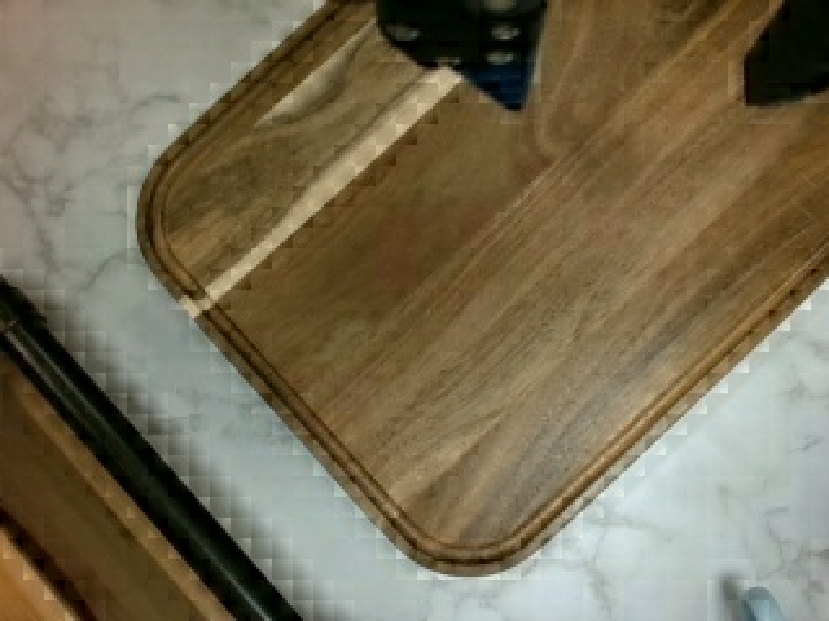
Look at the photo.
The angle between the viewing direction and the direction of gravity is 9 degrees.
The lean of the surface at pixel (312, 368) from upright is 88 degrees.
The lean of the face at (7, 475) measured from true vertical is 4 degrees.
